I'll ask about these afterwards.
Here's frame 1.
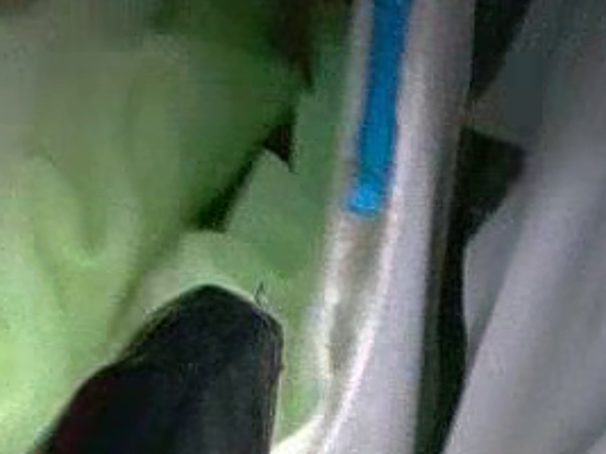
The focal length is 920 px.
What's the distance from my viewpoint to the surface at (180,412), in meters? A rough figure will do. 0.08 metres.
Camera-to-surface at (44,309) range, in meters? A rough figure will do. 0.24 metres.
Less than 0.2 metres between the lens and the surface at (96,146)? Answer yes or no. No.
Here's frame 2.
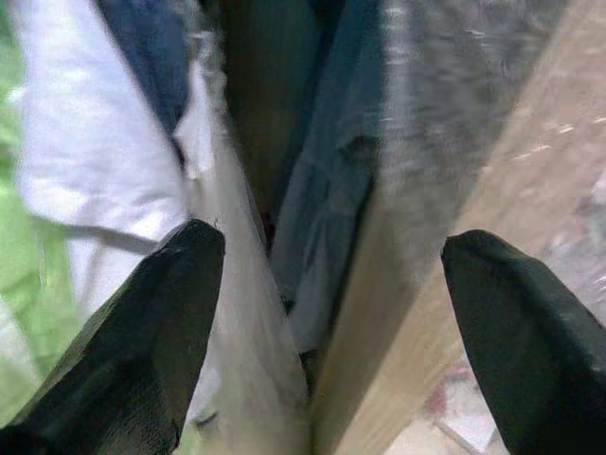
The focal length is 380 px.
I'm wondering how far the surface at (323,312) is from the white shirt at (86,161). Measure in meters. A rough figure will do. 0.36 metres.
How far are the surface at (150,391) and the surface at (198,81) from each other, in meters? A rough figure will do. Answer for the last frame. 0.30 metres.
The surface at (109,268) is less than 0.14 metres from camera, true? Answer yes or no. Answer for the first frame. No.
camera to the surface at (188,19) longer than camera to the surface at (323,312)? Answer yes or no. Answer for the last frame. No.
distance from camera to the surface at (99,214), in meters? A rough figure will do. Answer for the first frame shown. 0.26 metres.
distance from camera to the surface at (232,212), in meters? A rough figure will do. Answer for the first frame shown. 0.28 metres.
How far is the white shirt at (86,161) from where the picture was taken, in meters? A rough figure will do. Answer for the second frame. 0.25 metres.
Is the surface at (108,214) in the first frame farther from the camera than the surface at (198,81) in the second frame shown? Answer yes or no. No.
